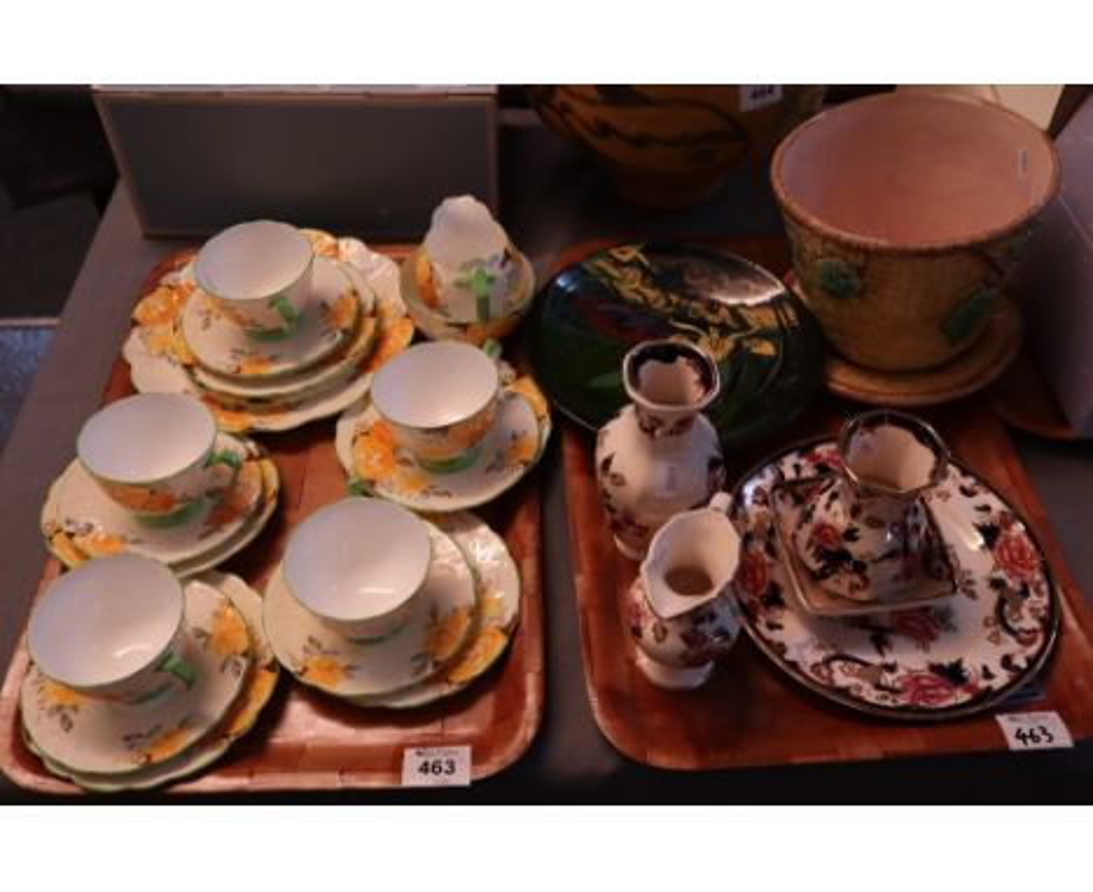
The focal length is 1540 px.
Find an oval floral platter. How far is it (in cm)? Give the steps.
Location: (916, 638)
Edges: (741, 570), (1054, 638)
Span in the image = sqrt((1054 - 741)**2 + (638 - 570)**2) = 320 px
Physical span ~ 22.5 cm
Depth = focal length * physical span / span in the image = 1540 * 22.5 / 320 = 108.3 cm
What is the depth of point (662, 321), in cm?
129.3
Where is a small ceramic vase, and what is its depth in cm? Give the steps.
Location: (659, 442)
Edges: (634, 559), (683, 342)
Span in the image = sqrt((683 - 634)**2 + (559 - 342)**2) = 222 px
Physical span ~ 15.5 cm
Depth = focal length * physical span / span in the image = 1540 * 15.5 / 222 = 107.5 cm
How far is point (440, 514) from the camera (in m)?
1.169
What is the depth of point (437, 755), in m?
1.057
